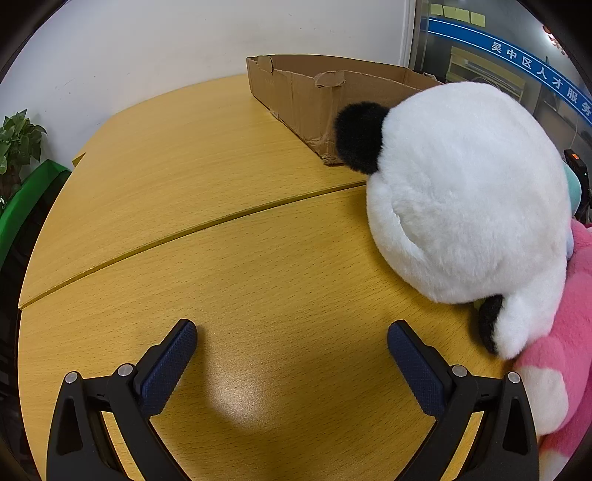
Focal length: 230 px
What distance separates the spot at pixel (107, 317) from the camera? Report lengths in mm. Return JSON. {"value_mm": 118}
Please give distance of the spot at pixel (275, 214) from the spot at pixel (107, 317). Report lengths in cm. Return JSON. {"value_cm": 15.1}
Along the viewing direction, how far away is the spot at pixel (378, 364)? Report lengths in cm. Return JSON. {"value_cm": 10.9}
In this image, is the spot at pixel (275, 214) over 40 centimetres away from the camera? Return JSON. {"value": false}
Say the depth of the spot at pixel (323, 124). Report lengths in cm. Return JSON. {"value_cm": 18.2}
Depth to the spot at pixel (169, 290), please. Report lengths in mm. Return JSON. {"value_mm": 133}
